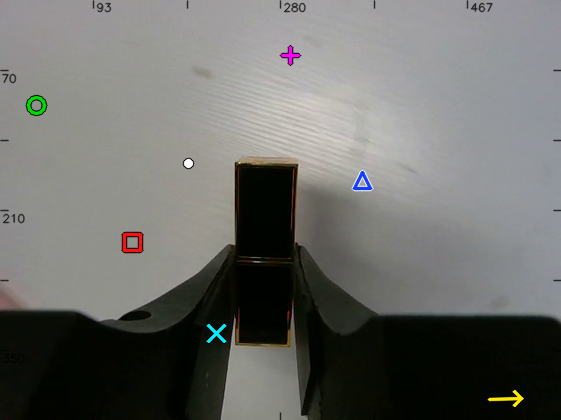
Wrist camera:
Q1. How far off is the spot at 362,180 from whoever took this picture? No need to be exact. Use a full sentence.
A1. The spot at 362,180 sits 8 inches from the camera.

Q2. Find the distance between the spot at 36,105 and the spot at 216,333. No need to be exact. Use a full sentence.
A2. Measured point to point, the spot at 36,105 and the spot at 216,333 are 10 inches apart.

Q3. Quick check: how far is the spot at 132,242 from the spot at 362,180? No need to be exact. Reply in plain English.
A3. Straight-line distance, the spot at 132,242 to the spot at 362,180: 6 inches.

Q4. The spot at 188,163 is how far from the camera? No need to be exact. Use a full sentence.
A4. In camera coordinates, the spot at 188,163 has a depth of 9 inches.

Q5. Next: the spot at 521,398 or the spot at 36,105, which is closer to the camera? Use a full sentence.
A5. Looking at the spot at 521,398 and the spot at 36,105, the camera sits closer to the spot at 521,398.

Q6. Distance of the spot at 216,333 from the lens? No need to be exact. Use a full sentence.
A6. Measured from the camera, the spot at 216,333 is 4 inches away.

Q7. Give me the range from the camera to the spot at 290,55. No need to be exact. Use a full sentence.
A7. In camera coordinates, the spot at 290,55 has a depth of 8 inches.

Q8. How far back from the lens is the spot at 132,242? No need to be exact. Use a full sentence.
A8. The spot at 132,242 sits 10 inches from the camera.

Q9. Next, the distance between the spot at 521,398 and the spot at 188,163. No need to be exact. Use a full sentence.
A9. distance from the spot at 521,398 to the spot at 188,163 is roughly 9 inches

